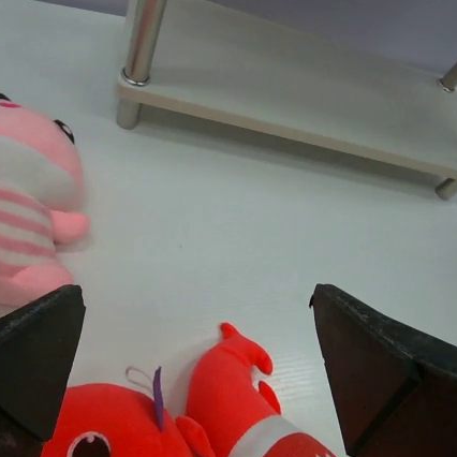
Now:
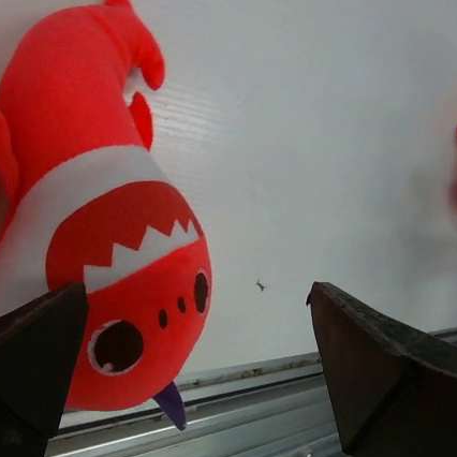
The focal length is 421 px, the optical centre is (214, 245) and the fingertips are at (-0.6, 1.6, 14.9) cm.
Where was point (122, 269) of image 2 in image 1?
out of view
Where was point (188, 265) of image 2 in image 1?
out of view
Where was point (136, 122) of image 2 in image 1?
[267, 400]
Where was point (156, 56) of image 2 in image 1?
[263, 354]
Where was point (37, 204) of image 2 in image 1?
out of view
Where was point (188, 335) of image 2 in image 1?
out of view
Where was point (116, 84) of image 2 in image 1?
[248, 381]
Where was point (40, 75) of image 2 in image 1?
[210, 396]
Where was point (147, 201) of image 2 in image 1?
[293, 448]
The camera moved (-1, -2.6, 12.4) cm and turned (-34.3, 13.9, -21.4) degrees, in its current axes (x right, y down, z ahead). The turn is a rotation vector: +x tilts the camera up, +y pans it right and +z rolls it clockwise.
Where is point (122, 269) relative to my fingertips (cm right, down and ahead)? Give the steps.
Match in image 1: out of view, so can't triangulate
Estimated depth ≈ 16.3 cm
Right of the camera = (x − centre x) × depth ÷ focal length = (122 − 214) × 16.3 ÷ 421 = -3.6 cm
Down from the camera = (y − centre y) × depth ÷ focal length = (269 − 245) × 16.3 ÷ 421 = 0.9 cm
From the fingertips = (right, down, depth) − fingertips = (-3.6, 0.9, 16.3) − (-0.6, 1.6, 14.9) = (-3.0, -0.7, 1.4) cm
Would closing now pinch that exact spot? maybe
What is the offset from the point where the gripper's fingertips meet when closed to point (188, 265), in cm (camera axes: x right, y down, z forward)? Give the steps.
Match in image 1: out of view, so can't triangulate
Estimated depth ≈ 18.1 cm
Right of the camera = (x − centre x) × depth ÷ focal length = (188 − 214) × 18.1 ÷ 421 = -1.1 cm
Down from the camera = (y − centre y) × depth ÷ focal length = (265 − 245) × 18.1 ÷ 421 = 0.9 cm
From the fingertips = (right, down, depth) − fingertips = (-1.1, 0.9, 18.1) − (-0.6, 1.6, 14.9) = (-0.5, -0.7, 3.2) cm
Would closing now pinch that exact spot? no
